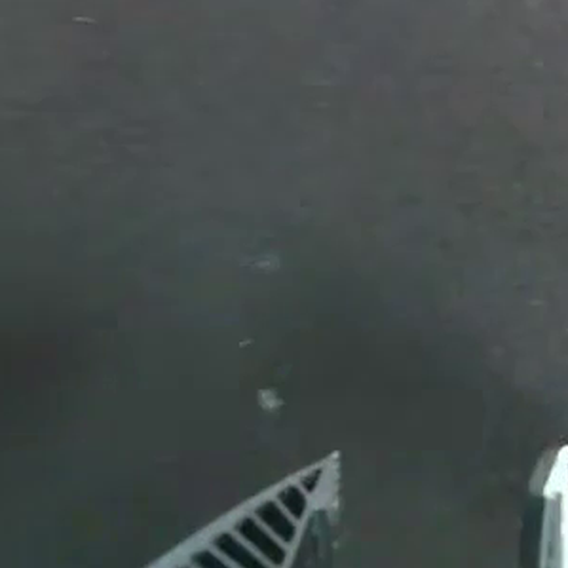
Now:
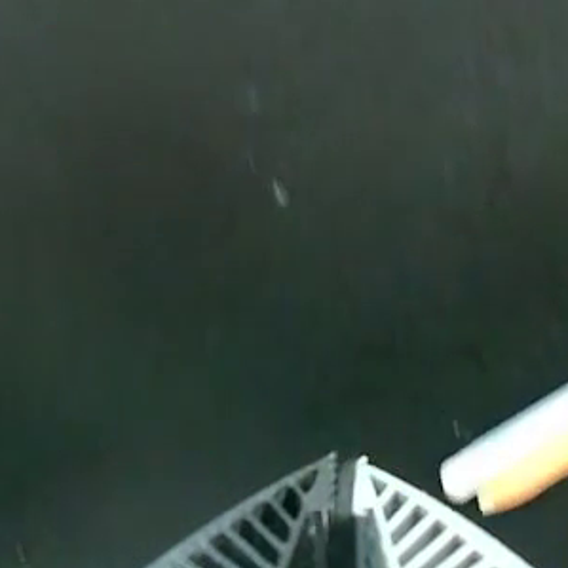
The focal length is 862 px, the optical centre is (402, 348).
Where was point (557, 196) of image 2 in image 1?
out of view
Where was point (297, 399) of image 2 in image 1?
out of view
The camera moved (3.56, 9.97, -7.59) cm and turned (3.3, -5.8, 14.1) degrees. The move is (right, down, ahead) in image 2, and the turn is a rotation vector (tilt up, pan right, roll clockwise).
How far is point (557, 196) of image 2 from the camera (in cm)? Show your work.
Same point in image 1: out of view, so can't triangulate
Estimated depth: about 31.8 cm
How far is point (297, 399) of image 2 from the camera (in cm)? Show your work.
Same point in image 1: out of view, so can't triangulate
Estimated depth: about 31.5 cm
